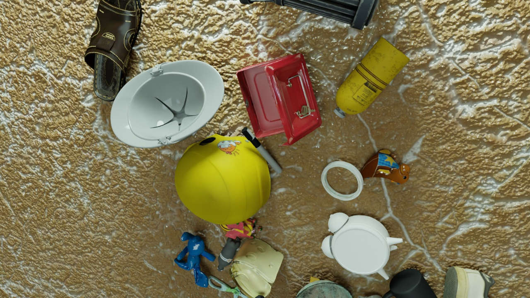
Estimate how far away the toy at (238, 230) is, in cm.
93.5
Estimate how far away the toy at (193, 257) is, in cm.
99.3
